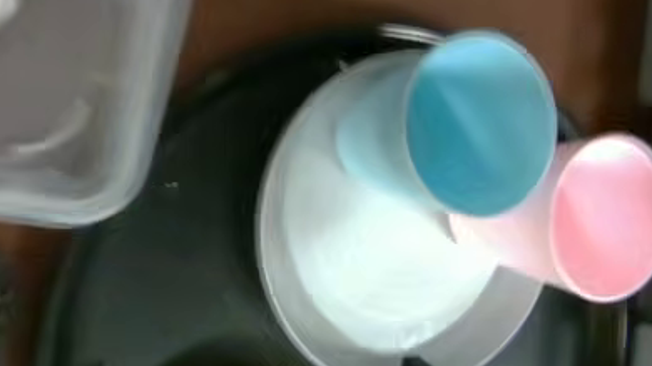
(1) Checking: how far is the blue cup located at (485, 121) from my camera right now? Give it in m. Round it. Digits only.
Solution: 0.26
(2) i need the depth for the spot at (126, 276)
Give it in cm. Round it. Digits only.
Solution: 26
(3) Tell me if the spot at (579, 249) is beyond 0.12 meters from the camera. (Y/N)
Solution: Y
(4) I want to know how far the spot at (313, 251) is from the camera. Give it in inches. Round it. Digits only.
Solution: 12
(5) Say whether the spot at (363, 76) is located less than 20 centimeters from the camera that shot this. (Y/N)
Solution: N
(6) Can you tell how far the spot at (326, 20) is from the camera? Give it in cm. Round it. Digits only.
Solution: 31
